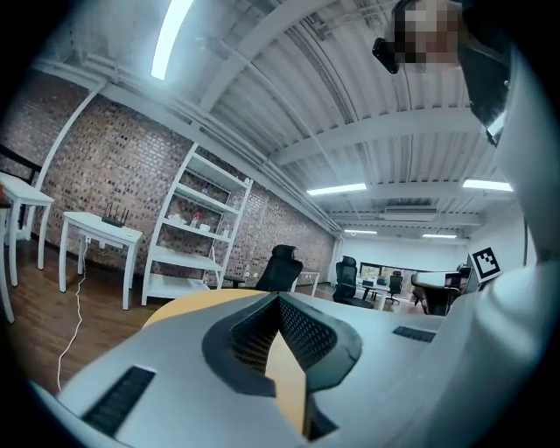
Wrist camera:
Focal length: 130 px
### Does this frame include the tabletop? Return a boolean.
true

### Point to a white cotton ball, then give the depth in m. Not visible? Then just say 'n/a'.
n/a

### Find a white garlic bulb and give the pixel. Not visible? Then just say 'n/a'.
n/a

